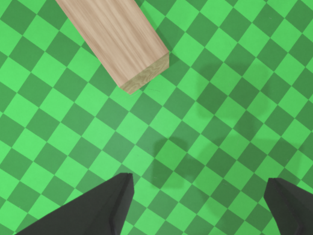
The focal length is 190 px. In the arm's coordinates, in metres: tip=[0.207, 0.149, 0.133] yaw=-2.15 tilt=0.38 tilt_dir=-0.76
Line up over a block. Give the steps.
Block: at (117, 35)
Where the gripper would land: (183, 151)
Gap right in the image ≈ -0.062 m
Gap up in the image ≈ 0.102 m
Image right, in the arm's axes = (cos(yaw), sin(yaw)) = (cos(-2.15), sin(-2.15)) = (-0.547, -0.837)
Image up, in the arm's axes = (-sin(yaw), cos(yaw)) = (0.837, -0.547)
Move = gap right × image right + gap up × image up = -0.062 × (-0.547, -0.837) + 0.102 × (0.837, -0.547) = (0.119, -0.004) m
Goal = tip + move = (0.207, 0.149) + (0.119, -0.004) = (0.326, 0.145) m
Distance to move = √(0.119² + (-0.004)²) = 0.119 m
Lined up to begin with (within 0.02 m)? 0.119 ≥ 0.02, so no
